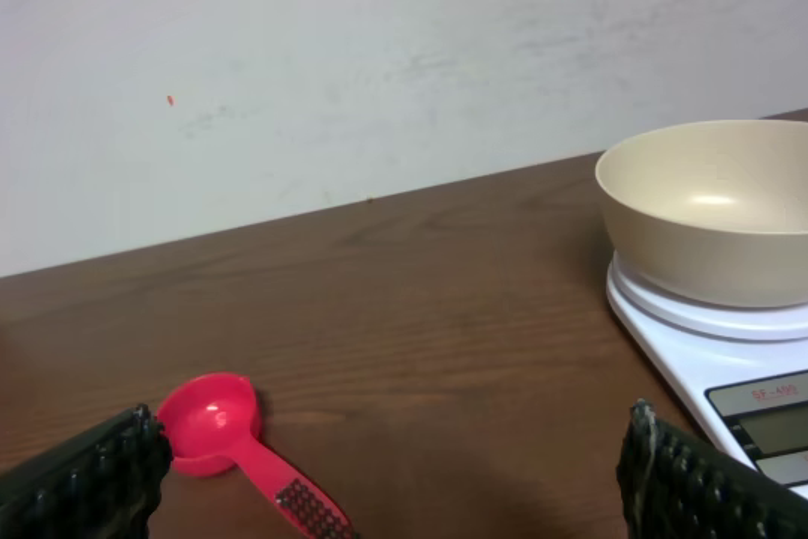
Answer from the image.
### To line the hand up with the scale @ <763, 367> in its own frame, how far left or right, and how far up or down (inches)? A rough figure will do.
right 8, down 4

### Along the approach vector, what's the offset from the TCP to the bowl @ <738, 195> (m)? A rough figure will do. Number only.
0.27

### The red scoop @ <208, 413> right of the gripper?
No.

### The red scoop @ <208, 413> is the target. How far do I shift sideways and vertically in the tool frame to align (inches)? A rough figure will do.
left 5, down 6

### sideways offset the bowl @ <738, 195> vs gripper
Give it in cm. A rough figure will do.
right 25

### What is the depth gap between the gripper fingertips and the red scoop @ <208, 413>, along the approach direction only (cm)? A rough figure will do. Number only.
18

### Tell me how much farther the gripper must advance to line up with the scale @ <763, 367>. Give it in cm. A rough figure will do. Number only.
14

